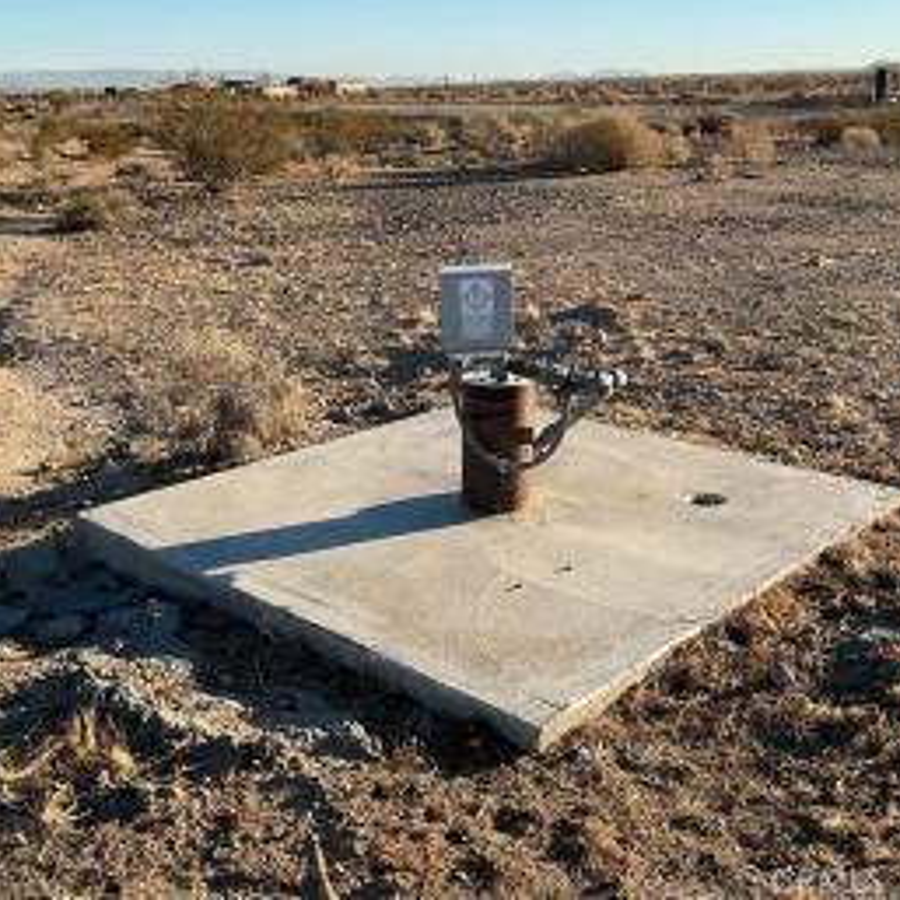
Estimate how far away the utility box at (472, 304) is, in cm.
363.0
